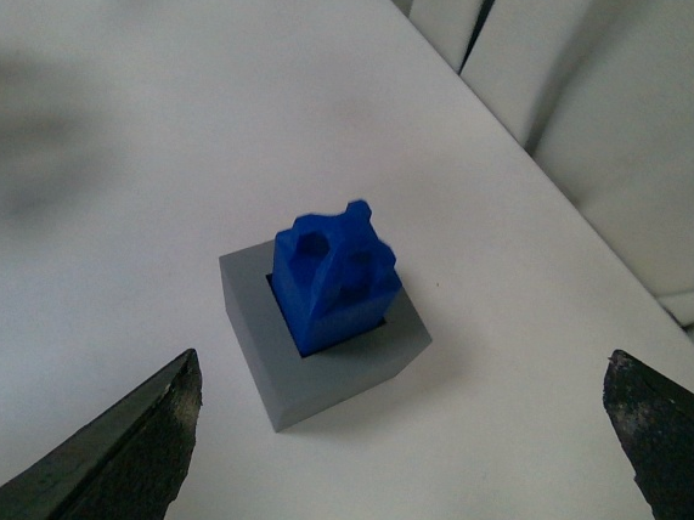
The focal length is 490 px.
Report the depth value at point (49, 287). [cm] 32.8
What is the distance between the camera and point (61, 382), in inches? 11.8
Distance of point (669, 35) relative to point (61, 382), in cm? 45.9
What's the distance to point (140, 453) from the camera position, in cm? 7.7
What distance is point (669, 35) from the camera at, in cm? 32.3
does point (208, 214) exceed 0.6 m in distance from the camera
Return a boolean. False
